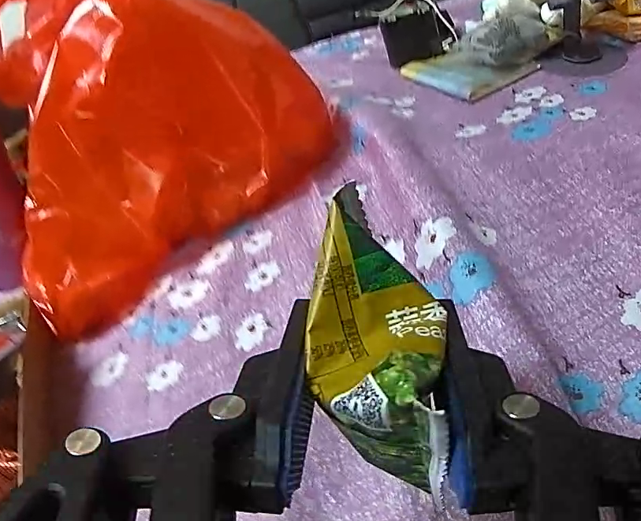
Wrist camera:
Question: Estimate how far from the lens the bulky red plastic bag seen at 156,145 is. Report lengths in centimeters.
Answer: 27.0 cm

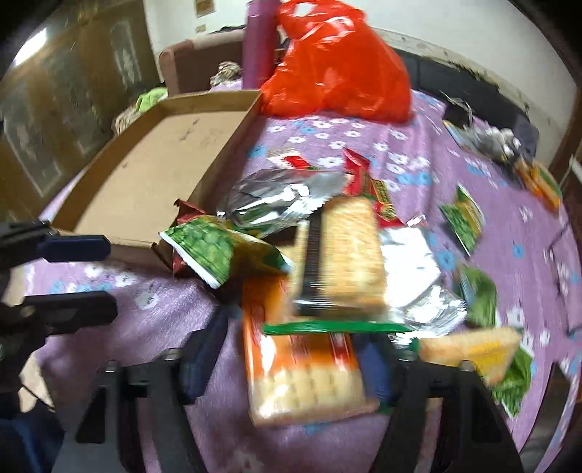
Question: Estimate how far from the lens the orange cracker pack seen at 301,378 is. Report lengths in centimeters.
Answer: 8.7 cm

